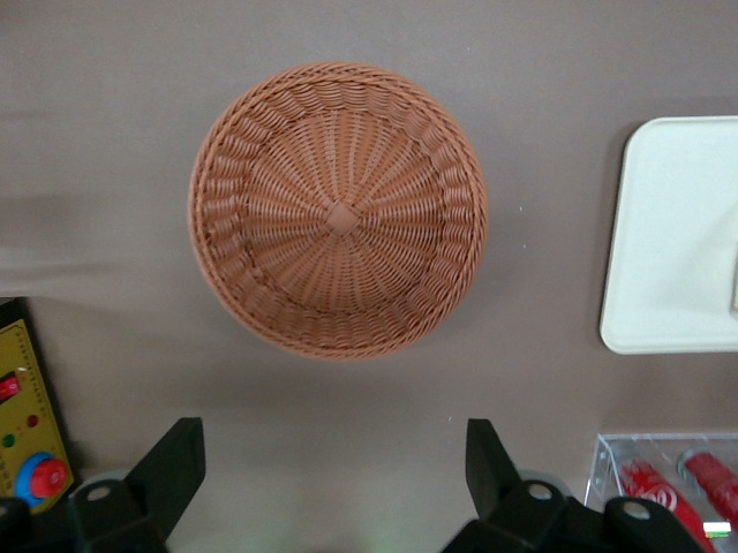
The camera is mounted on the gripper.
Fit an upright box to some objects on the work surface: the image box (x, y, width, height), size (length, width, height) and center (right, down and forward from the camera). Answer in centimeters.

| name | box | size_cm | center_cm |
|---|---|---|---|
| round brown wicker basket | [189, 63, 298, 296] | [28.1, 28.0, 5.9] | [-3.0, -6.1, 46.5] |

